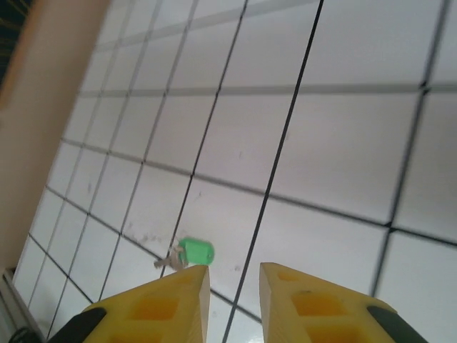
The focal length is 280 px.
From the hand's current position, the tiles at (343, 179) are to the right.
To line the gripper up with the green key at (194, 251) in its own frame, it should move 3.7 cm to the left and 12.4 cm down.
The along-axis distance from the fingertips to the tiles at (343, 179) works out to 12.3 cm.
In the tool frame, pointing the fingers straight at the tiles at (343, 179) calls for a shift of 8.5 cm to the right and 2.6 cm down.
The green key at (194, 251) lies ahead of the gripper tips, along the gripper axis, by 15.1 cm.
